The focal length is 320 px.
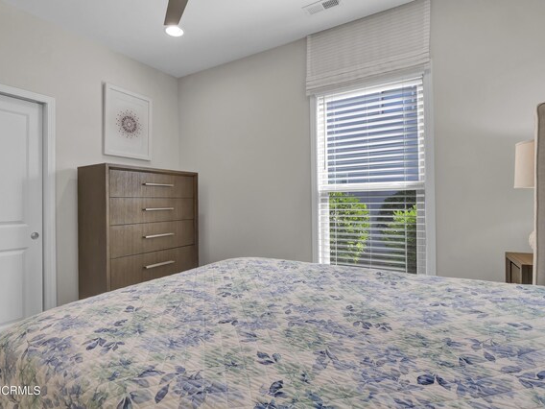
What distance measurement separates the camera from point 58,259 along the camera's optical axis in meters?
2.67

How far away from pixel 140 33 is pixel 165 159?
4.37 feet

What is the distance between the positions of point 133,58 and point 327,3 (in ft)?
6.74

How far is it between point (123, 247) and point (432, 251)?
2.49 metres

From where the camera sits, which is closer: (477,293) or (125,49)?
(477,293)

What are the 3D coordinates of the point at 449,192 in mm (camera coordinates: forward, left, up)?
(2409, -1313, 89)

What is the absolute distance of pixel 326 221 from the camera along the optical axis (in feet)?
9.67

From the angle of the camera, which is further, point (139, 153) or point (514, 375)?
point (139, 153)

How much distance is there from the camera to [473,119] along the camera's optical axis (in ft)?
7.64

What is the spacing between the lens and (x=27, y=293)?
2.50 m

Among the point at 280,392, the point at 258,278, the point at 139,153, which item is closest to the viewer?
the point at 280,392

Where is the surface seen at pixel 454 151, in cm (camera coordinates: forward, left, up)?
(239, -134, 39)

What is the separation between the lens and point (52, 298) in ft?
8.57

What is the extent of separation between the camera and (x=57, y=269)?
8.71 ft

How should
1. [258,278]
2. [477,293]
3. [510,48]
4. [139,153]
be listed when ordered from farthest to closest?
[139,153] > [510,48] > [258,278] > [477,293]

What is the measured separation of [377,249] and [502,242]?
0.85m

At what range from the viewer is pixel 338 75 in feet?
9.25

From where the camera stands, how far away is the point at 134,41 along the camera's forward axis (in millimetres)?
2969

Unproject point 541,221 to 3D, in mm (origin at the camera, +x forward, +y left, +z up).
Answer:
(1617, -1328, -83)

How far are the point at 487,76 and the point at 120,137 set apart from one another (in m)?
3.19

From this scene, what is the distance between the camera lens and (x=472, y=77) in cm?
234

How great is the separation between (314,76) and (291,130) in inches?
20.6

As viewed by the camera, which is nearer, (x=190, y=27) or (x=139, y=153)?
(x=190, y=27)
